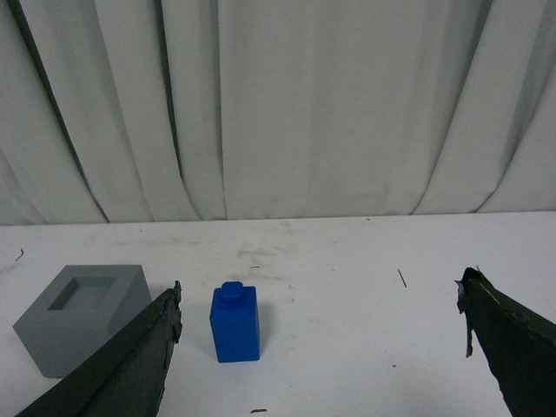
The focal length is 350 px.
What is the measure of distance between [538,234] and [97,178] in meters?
0.73

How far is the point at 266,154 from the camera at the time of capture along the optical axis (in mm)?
536

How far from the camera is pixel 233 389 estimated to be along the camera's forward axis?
348 mm

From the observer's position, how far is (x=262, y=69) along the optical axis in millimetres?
459

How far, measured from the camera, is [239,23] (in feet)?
1.39

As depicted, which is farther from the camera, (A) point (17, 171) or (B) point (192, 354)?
(A) point (17, 171)

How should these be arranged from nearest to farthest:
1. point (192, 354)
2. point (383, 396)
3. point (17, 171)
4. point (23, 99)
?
point (383, 396) → point (192, 354) → point (23, 99) → point (17, 171)

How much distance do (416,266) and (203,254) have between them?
324 millimetres

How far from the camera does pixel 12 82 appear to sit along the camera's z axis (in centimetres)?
46.7

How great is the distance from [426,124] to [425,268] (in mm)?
215

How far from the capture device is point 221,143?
524 mm

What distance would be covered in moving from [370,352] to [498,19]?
0.43 metres

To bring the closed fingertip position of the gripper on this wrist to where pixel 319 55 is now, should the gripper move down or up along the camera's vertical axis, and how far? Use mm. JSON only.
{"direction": "up", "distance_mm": 230}

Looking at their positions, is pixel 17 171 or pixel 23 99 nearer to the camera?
pixel 23 99

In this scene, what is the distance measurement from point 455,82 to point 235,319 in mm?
440

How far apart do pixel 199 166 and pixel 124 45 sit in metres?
0.19

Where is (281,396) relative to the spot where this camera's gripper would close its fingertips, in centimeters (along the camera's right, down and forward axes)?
(-0.4, 16.0, 24.0)

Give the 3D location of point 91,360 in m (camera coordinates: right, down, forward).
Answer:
(-0.039, 0.031, 0.071)

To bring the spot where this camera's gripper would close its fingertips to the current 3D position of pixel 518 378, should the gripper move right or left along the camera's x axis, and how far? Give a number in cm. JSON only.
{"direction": "right", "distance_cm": 4.8}

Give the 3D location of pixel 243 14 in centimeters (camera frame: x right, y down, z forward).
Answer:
(-4.2, -24.1, 41.8)

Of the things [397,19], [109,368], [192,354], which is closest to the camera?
[109,368]

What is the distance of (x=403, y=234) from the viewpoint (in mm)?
580

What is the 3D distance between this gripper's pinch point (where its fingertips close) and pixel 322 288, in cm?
38.5

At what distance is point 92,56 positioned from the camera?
45.0 centimetres

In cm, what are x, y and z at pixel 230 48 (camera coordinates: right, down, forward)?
(-6.1, -21.0, 43.8)

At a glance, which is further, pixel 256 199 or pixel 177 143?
pixel 256 199

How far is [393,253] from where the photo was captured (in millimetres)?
538
